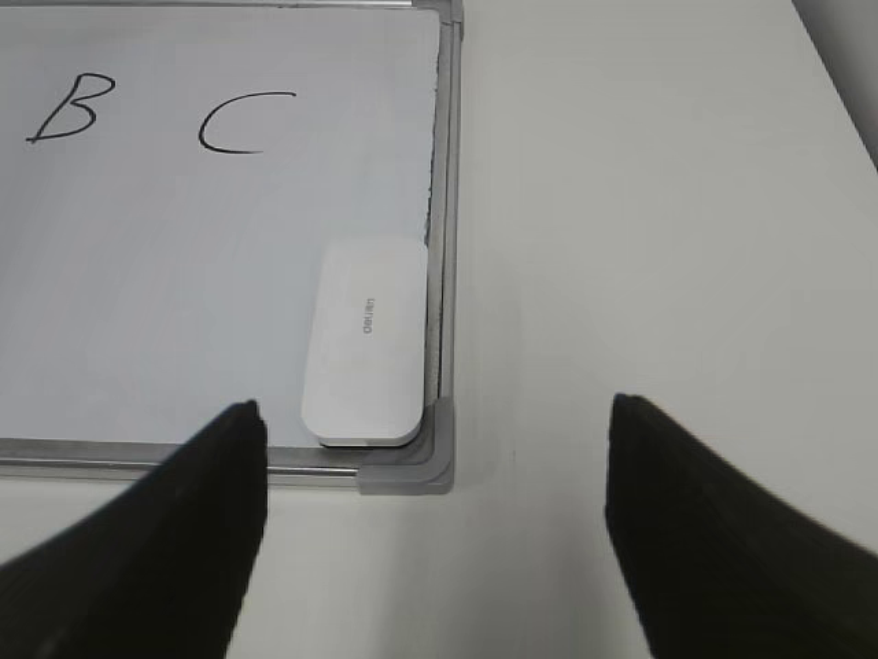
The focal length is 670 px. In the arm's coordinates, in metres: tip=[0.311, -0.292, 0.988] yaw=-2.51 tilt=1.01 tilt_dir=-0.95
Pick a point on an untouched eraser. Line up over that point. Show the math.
Untouched eraser: pixel (364, 370)
Spot straight below the gripper: (421, 625)
Offset right in the image ≈ -0.029 m
Offset up in the image ≈ 0.114 m
Image right, in the arm's axes = (cos(yaw), sin(yaw)) = (cos(-2.51), sin(-2.51)) = (-0.807, -0.590)
Image up, in the arm's axes = (-sin(yaw), cos(yaw)) = (0.590, -0.807)
Move = offset right * image right + offset up * image up = -0.029 * (-0.807, -0.590) + 0.114 * (0.590, -0.807) = (0.091, -0.075) m
Goal = tip + move = (0.311, -0.292) + (0.091, -0.075) = (0.402, -0.367) m
Distance to move = sqrt(0.091^2 + (-0.075)^2) = 0.118 m
Lined up already (within 0.02 m)? 0.118 >= 0.02, so no
